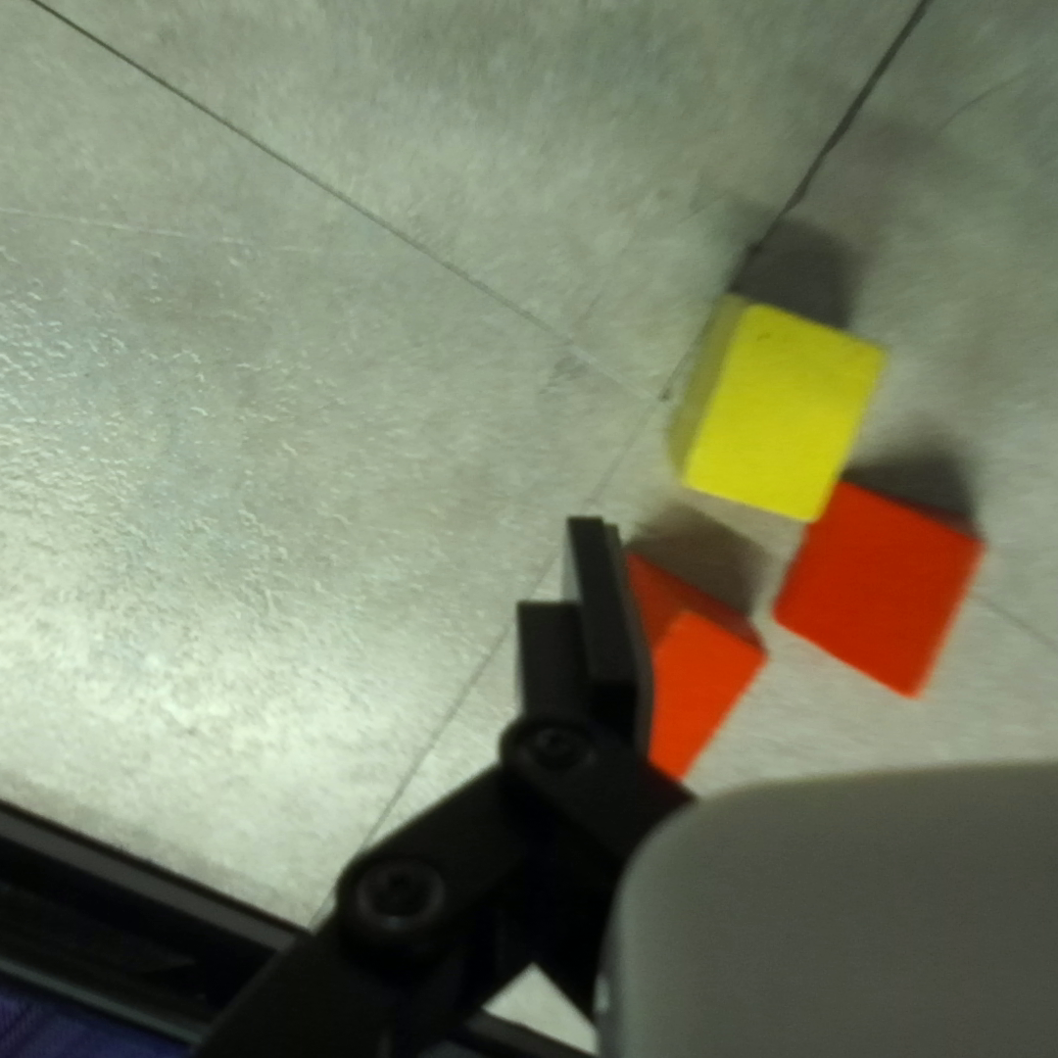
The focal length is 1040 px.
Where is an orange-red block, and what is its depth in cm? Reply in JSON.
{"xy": [699, 665], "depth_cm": 23.4}
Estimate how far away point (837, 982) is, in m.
0.07
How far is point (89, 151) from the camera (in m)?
0.22
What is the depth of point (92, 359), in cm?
22.9
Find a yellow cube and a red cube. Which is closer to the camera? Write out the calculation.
Yellow cube: at (788, 416), depth: about 21.5 cm
Red cube: at (882, 587), depth: about 24.2 cm
Compare the depths: 21.5 < 24.2
Closer: yellow cube
